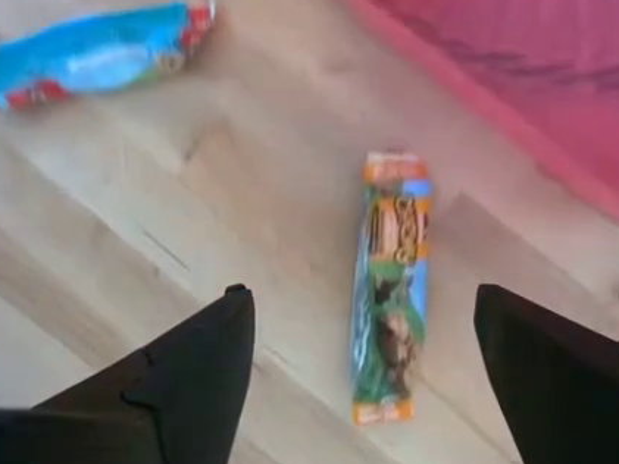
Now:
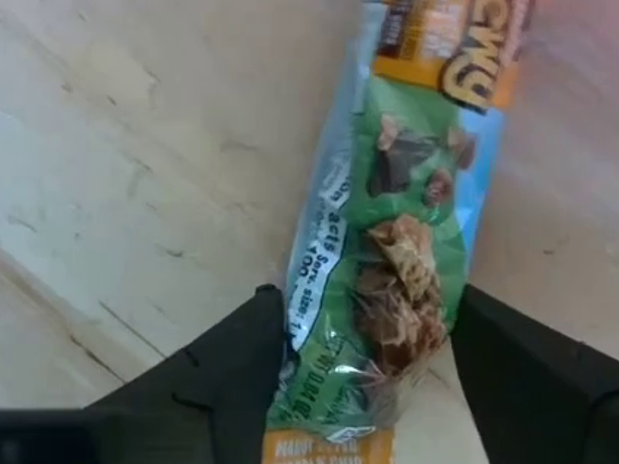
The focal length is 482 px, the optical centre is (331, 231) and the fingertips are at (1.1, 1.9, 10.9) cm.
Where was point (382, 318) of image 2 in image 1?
[391, 350]
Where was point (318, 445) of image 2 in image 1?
[377, 408]
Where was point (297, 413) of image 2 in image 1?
[365, 394]
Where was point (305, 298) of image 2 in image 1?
[359, 348]
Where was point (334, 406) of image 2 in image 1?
[378, 388]
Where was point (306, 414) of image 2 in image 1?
[368, 394]
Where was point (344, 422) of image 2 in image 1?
[384, 395]
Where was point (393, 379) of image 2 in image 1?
[400, 373]
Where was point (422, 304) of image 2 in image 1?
[407, 342]
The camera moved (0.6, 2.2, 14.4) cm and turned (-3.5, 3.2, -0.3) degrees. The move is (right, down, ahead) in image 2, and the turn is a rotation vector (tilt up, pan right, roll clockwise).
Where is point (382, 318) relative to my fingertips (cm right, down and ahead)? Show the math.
Match in image 1: (391, 350)
Lens distortion: small, but the shift is too small to rely on once the turn is undone
Estimated depth ≈ 8.8 cm
Right of the camera = (x − centre x) × depth / focal length = (382 − 331) × 8.8 / 482 = 0.9 cm
Down from the camera = (y − centre y) × depth / focal length = (318 − 231) × 8.8 / 482 = 1.6 cm
From the fingertips = (right, down, depth) − fingertips = (0.9, 1.6, 8.8) − (1.1, 1.9, 10.9) = (-0.2, -0.3, -2.1) cm
Between the fingers? yes
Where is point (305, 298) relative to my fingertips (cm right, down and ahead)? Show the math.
Match in image 1: (359, 348)
Lens distortion: too large to triangulate
Estimated depth ≈ 9.3 cm
Right of the camera = (x − centre x) × depth / focal length = (305 − 331) × 9.3 / 482 = -0.5 cm
Down from the camera = (y − centre y) × depth / focal length = (298 − 231) × 9.3 / 482 = 1.3 cm
From the fingertips = (right, down, depth) − fingertips = (-0.5, 1.3, 9.3) − (1.1, 1.9, 10.9) = (-1.6, -0.6, -1.6) cm
Between the fingers? maybe
